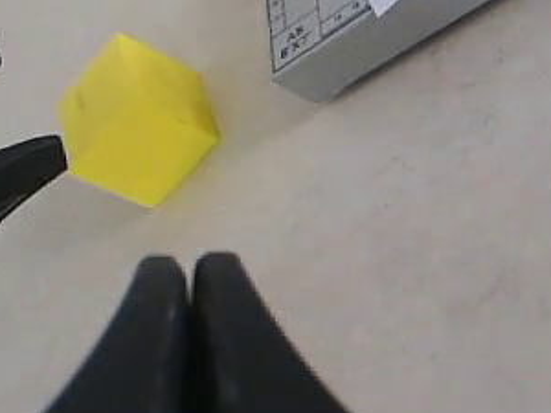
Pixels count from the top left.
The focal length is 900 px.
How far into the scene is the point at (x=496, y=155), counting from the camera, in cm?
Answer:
about 35.8 centimeters
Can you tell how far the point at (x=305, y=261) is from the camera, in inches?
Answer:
about 16.4 inches
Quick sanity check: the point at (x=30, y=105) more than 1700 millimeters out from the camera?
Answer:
nope
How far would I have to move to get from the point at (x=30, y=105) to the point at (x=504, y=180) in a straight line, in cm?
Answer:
about 44.5 centimeters
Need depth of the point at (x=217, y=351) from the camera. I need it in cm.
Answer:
about 9.3 centimeters
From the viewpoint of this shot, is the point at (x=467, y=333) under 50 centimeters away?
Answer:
yep
